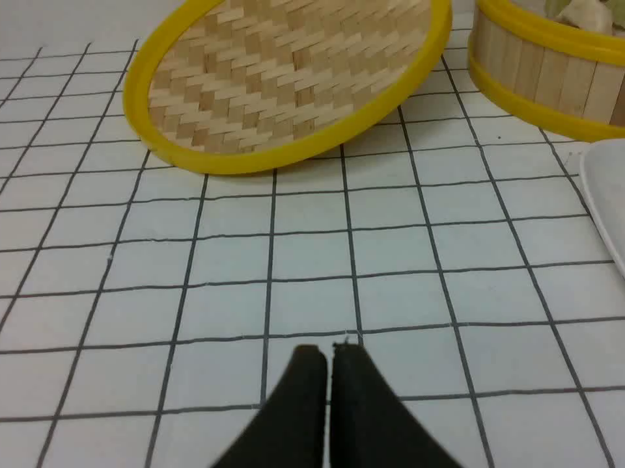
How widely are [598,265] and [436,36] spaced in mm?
185

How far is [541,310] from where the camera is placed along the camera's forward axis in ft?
0.985

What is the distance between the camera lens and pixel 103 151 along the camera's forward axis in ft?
1.439

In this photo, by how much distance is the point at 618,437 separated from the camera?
24.7 centimetres

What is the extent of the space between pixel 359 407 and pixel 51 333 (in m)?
0.262

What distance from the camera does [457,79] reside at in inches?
19.12

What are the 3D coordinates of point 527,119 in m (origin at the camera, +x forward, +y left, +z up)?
(0.427, -0.156, 0.083)

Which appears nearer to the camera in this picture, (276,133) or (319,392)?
(319,392)

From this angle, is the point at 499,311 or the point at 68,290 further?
the point at 68,290

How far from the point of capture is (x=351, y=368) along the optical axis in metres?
0.102

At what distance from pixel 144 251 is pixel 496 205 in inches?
8.51

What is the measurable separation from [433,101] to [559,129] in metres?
0.098

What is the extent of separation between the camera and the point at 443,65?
505 mm

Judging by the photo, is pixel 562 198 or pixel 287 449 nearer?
pixel 287 449

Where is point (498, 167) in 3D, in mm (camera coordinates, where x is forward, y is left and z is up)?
(393, -124, 45)

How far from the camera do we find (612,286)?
0.309 meters

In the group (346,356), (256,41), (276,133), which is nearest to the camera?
(346,356)

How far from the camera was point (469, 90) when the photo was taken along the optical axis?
471mm

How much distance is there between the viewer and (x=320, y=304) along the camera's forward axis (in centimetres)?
31.2

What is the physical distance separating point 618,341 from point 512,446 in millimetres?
82

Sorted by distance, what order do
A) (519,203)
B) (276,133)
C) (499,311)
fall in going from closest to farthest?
(499,311)
(519,203)
(276,133)

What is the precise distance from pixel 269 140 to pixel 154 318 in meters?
0.153

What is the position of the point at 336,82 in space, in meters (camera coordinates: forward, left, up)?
(0.435, -0.018, 0.112)
